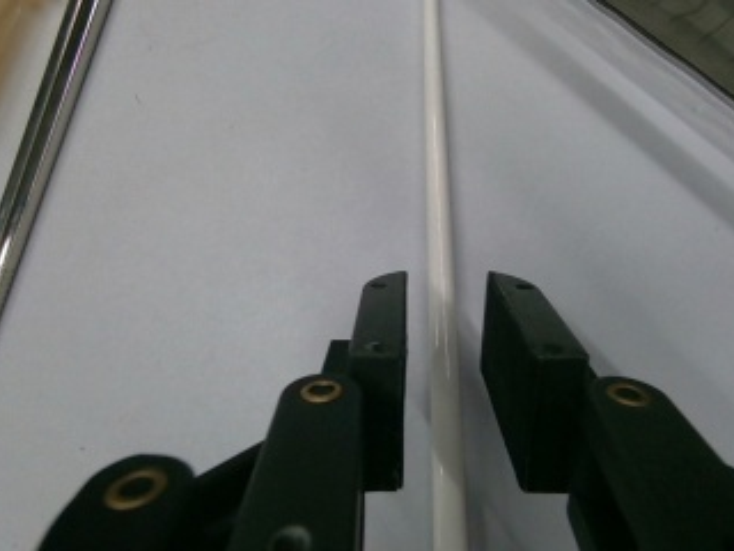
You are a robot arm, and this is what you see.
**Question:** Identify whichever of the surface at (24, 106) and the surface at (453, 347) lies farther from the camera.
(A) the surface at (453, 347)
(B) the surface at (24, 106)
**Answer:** (B)

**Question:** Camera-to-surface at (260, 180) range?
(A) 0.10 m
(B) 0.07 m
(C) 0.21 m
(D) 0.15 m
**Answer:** (D)

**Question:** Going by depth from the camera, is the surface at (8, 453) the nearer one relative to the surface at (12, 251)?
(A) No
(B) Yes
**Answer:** (B)

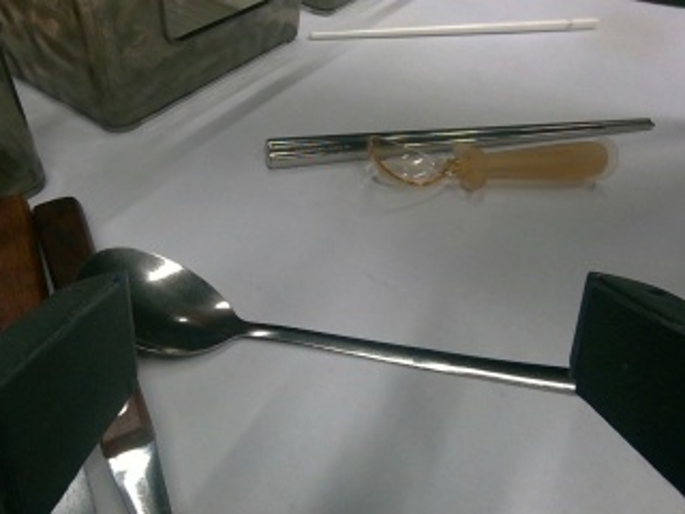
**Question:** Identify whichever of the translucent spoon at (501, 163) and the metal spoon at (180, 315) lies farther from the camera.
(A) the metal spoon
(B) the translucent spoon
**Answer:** (B)

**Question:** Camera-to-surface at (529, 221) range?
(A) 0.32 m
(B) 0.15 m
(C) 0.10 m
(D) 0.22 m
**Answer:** (D)

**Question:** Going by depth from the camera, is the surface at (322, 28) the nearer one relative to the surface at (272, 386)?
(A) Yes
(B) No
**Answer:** (B)

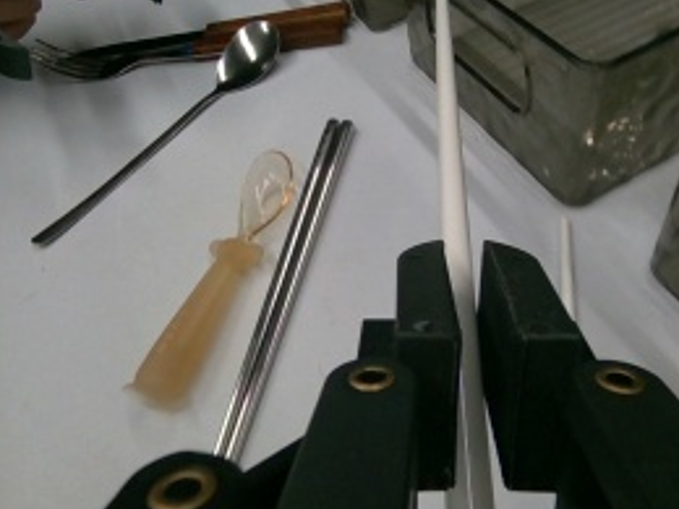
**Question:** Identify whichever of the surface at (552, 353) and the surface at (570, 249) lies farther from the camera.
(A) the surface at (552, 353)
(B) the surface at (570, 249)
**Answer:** (B)

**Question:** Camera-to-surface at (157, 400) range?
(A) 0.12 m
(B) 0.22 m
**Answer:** (B)

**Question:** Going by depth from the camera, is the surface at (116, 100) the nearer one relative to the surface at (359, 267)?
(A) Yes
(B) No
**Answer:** (B)

